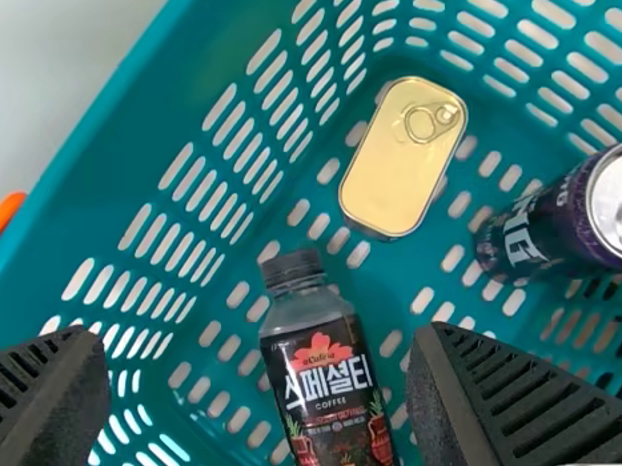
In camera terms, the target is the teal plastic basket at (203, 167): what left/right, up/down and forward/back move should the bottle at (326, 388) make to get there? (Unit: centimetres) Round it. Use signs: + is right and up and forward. -6, 12, -4
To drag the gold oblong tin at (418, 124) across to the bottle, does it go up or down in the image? down
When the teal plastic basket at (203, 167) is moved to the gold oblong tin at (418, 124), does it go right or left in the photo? right
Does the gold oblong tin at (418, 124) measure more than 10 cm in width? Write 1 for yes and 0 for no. 0
